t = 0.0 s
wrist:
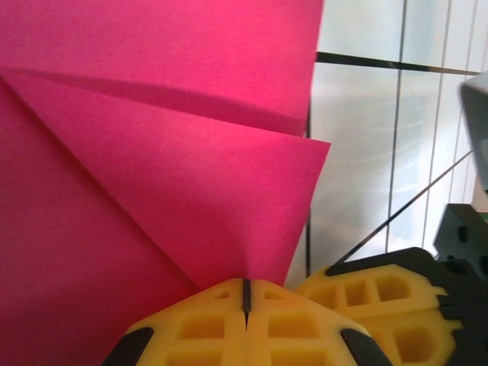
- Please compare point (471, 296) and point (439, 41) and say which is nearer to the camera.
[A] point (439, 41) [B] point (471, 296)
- B
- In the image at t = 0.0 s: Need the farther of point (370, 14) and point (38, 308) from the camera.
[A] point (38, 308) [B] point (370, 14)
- B
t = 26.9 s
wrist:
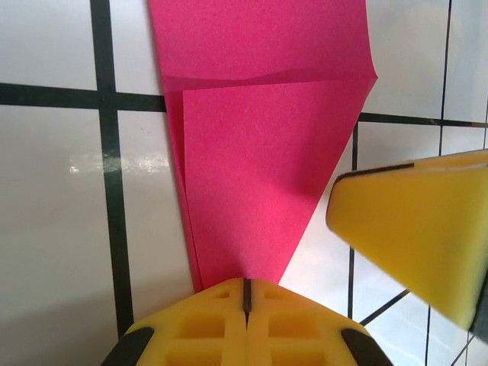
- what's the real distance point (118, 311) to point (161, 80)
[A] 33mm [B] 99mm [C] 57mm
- C
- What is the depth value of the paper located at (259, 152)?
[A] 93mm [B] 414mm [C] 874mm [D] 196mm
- A
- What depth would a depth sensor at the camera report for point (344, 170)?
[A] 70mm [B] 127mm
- B
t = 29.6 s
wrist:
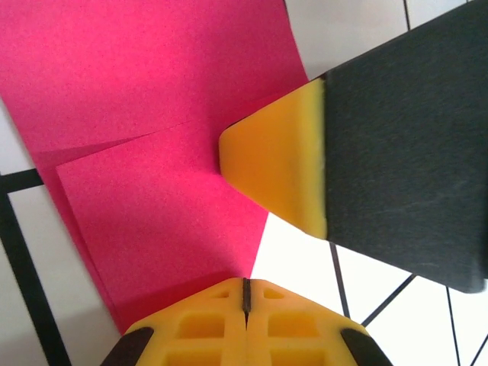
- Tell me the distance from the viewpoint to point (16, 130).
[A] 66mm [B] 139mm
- A
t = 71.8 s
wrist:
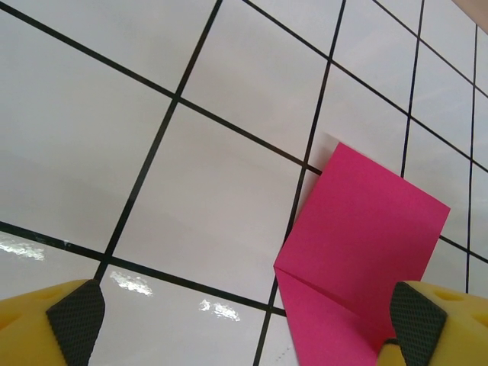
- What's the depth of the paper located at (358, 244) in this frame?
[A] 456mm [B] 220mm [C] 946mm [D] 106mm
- B
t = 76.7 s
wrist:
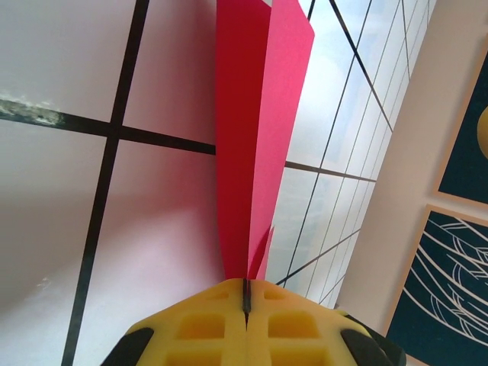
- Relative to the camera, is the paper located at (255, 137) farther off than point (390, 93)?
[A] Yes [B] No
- B
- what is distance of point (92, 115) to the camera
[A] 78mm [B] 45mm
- A
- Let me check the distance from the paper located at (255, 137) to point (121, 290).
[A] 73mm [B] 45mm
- A
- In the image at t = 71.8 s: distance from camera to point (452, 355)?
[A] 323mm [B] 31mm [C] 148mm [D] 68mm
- D
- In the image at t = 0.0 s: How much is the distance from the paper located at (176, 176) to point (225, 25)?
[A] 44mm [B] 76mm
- A
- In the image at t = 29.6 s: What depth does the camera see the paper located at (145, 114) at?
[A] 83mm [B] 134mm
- A
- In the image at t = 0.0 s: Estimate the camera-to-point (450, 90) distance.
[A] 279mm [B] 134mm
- A
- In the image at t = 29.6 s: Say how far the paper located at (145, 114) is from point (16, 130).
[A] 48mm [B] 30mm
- B
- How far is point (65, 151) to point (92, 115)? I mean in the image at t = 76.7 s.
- 11mm.
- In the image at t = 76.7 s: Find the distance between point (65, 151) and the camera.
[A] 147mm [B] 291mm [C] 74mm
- C
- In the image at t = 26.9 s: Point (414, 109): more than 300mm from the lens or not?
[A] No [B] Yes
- A
